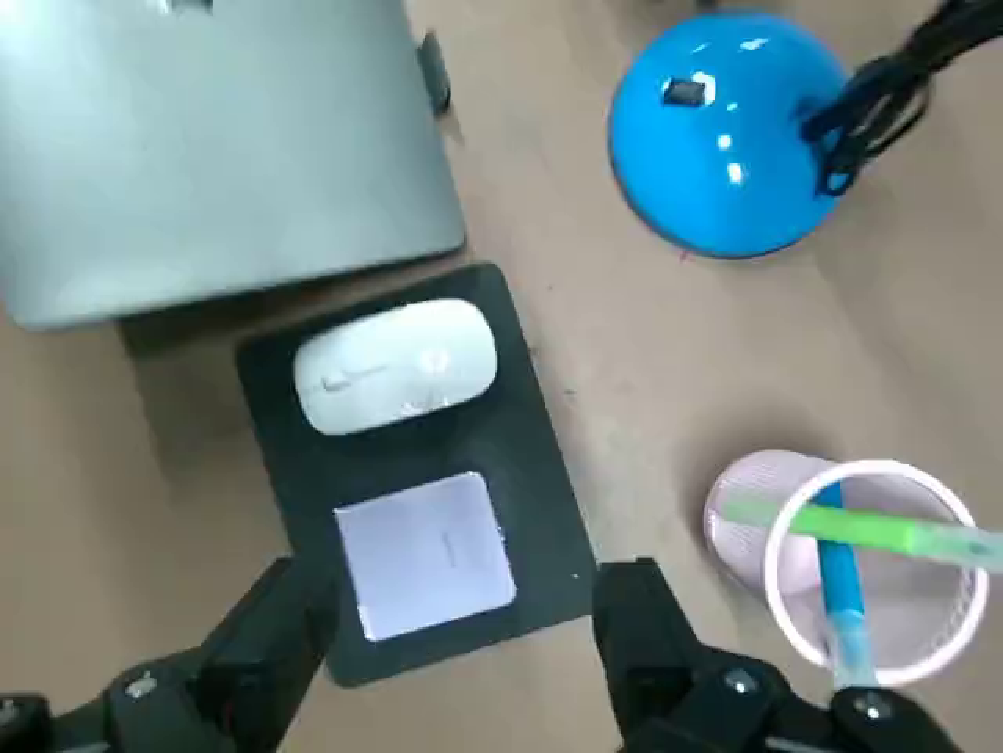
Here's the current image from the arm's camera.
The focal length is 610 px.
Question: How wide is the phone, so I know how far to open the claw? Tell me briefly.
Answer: It measures about 89mm.

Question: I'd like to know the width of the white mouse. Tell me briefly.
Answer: Something like 58mm.

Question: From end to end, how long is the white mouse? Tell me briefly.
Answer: 113mm, roughly.

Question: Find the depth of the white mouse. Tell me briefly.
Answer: Estimated at 322mm.

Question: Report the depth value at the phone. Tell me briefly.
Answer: 342mm, roughly.

